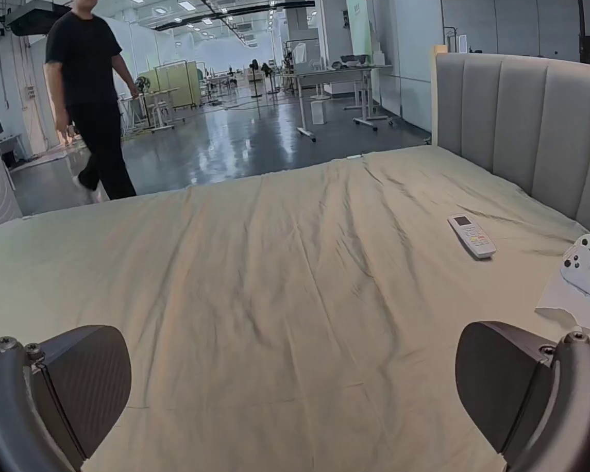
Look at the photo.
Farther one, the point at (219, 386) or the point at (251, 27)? the point at (251, 27)
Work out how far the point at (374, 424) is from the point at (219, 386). approximately 7.8 inches
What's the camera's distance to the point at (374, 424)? approximately 11.4 inches
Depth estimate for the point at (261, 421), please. approximately 12.2 inches
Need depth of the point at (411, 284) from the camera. approximately 18.3 inches
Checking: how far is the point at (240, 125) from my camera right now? approximately 164.3 inches
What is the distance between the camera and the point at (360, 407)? approximately 12.2 inches
